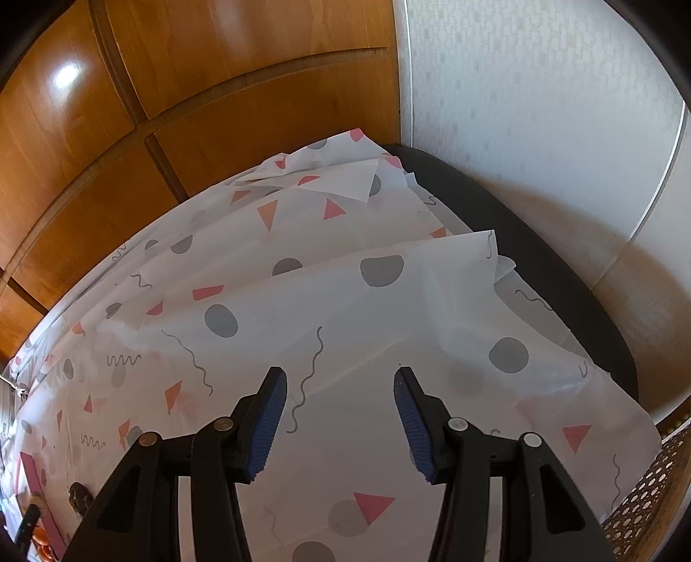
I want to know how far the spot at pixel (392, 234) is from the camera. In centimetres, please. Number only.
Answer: 26.6
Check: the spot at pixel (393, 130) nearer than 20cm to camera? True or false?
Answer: False
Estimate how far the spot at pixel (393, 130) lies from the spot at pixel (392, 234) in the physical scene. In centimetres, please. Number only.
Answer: 28.3
